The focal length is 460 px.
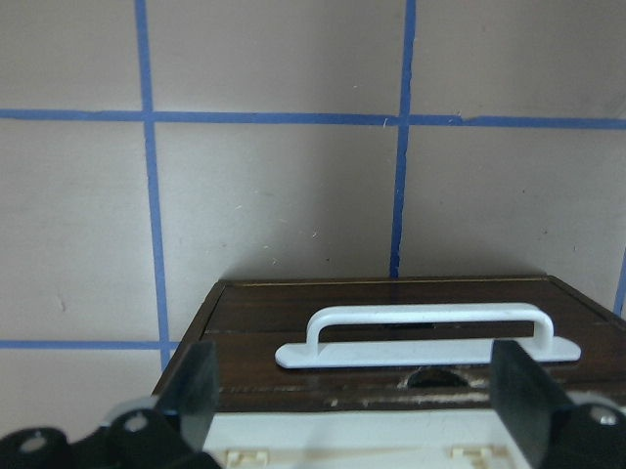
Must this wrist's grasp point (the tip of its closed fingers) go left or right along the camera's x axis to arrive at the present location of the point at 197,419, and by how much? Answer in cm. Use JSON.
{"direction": "left", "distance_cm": 4.4}

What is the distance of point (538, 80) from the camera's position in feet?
1.396

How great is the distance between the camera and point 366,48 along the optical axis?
1.361ft

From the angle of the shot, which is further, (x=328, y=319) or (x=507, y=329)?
(x=507, y=329)

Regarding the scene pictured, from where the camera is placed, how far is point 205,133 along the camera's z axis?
0.431m

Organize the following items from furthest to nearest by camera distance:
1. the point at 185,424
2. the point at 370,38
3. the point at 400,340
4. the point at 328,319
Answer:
the point at 370,38 > the point at 400,340 > the point at 328,319 > the point at 185,424

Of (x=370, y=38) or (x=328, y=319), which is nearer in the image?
(x=328, y=319)

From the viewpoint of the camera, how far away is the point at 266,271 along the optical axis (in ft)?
1.534

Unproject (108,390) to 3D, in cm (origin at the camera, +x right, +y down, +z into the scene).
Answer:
(-23.3, 17.2, 49.9)

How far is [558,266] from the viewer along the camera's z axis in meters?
0.473

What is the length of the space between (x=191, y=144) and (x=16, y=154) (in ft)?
0.548

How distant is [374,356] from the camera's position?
1.047 feet

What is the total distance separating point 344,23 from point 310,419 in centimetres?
33.0

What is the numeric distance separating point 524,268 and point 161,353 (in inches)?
15.43

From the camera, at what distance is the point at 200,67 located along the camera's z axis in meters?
0.416

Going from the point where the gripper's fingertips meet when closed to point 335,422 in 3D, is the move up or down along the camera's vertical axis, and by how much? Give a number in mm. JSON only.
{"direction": "down", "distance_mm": 71}

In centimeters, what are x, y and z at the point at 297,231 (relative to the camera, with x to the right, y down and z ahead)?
(-2.3, -0.2, 45.7)

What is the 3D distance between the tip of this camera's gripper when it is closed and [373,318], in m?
0.154

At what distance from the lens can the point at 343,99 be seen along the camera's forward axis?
426mm

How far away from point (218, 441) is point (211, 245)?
239 mm

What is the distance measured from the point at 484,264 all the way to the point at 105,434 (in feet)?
1.417

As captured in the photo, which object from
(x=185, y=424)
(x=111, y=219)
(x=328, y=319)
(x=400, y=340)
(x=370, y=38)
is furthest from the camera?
(x=111, y=219)

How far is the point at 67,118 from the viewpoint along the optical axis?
16.76 inches

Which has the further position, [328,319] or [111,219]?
[111,219]

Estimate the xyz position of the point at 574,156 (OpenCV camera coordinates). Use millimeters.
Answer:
(247, -74, 444)

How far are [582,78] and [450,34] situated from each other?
0.132 metres

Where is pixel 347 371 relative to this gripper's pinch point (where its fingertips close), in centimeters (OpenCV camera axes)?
(0.7, 5.6, 15.2)
